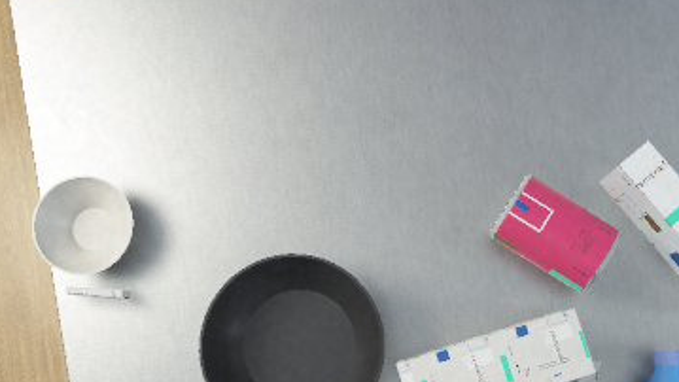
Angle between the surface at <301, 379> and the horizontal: 0 degrees
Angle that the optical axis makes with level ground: 80 degrees
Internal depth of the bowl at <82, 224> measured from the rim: 1.3 in
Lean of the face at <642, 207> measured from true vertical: 1 degree
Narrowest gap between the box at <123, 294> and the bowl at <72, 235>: 0.6 in
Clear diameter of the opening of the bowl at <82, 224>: 3.8 in
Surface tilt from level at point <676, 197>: 0 degrees
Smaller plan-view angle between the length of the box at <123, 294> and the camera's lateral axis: 4 degrees
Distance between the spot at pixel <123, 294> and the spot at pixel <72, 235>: 3.4 in
